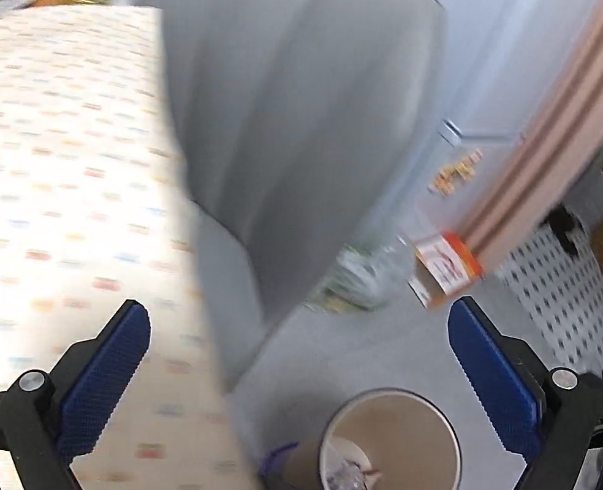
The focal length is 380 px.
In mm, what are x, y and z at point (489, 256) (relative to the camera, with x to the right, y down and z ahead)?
(716, 62, 1316)

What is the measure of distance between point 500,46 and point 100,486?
3.137 feet

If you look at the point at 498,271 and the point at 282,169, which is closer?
the point at 282,169

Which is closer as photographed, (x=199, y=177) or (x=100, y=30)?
(x=100, y=30)

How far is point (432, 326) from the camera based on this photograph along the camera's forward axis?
1.20 meters

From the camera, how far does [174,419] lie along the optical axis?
0.495 feet

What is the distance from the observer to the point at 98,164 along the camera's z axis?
0.748 feet

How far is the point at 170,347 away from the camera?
173mm

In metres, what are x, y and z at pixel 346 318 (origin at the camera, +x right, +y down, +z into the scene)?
(0.136, 0.224, 1.127)

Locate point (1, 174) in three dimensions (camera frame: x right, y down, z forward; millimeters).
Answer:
(-201, -40, 190)

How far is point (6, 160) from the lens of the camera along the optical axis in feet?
0.65

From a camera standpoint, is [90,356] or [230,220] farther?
[230,220]

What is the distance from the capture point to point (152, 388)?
156 millimetres

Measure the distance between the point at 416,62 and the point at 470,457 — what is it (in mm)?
1078

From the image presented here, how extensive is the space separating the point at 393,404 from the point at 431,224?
77.6 cm

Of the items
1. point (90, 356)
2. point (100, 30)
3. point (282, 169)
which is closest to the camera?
point (90, 356)

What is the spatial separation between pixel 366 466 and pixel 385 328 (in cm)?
52.8

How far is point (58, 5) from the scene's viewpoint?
380mm

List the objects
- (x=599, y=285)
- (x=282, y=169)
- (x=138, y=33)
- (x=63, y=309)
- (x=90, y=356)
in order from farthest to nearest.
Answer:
1. (x=599, y=285)
2. (x=282, y=169)
3. (x=138, y=33)
4. (x=63, y=309)
5. (x=90, y=356)

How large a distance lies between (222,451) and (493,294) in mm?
1495

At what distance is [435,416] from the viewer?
542 mm

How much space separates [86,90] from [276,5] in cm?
31.9

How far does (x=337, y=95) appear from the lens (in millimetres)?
438
